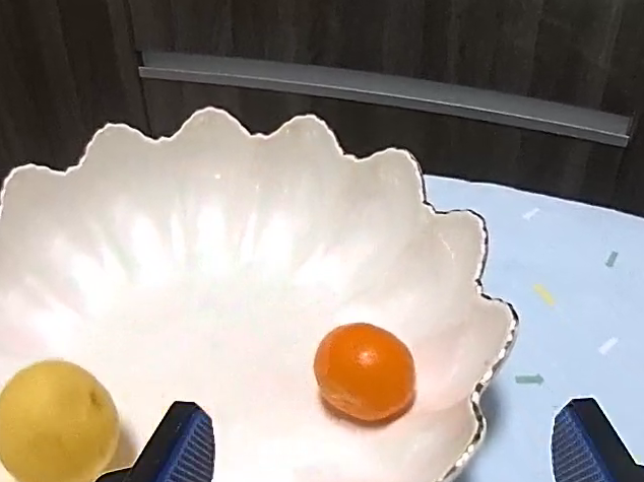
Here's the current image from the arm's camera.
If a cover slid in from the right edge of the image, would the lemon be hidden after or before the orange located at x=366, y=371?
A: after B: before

A

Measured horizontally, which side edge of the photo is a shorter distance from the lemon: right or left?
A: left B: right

A

